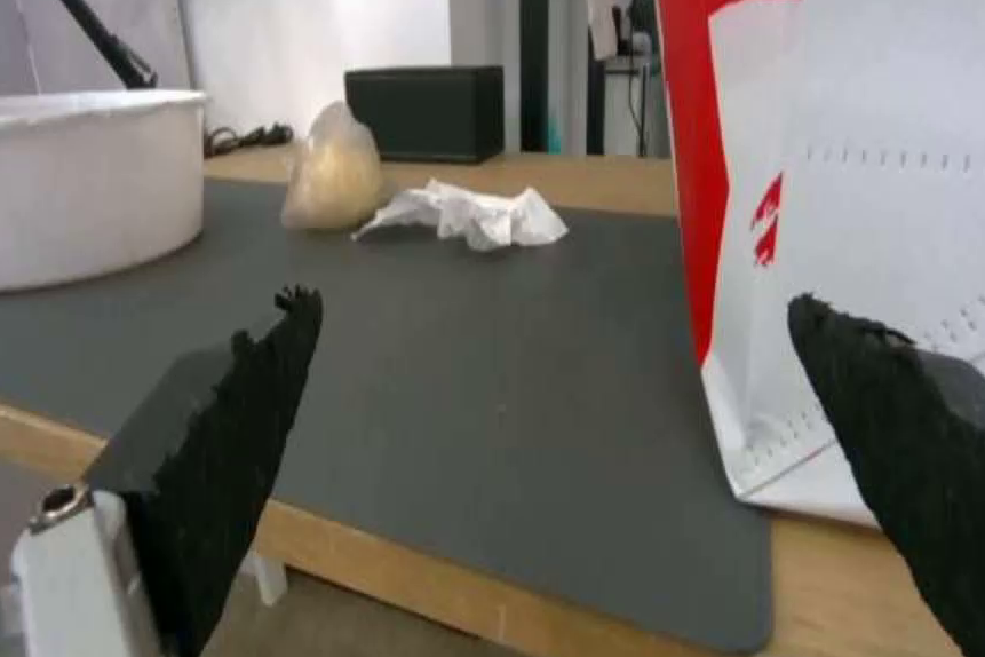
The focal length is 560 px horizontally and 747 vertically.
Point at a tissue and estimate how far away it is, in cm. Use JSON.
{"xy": [470, 216], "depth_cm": 43.9}
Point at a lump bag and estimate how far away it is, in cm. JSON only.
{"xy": [333, 172], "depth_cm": 48.4}
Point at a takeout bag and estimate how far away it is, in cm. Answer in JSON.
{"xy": [896, 183], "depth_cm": 16.3}
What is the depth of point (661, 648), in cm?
17.0
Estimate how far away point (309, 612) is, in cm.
124.4
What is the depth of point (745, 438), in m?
0.201
